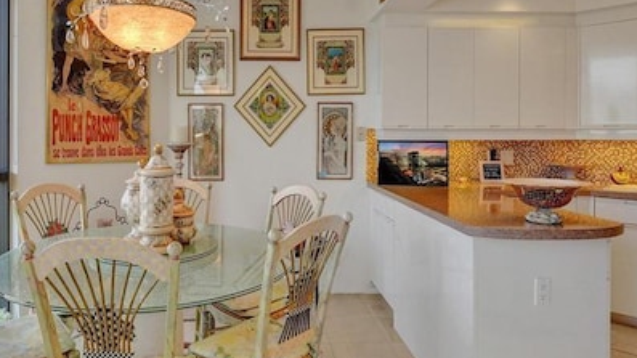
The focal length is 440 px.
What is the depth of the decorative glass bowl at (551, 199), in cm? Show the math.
Endpoints: (505, 184), (588, 184)
Physical span ≈ 37.1 cm
Apparent span = 588 − 505 = 83 px
Distance from the camera = focal length × physical span ÷ apparent span = 440 × 37.1 ÷ 83 = 196.7 cm
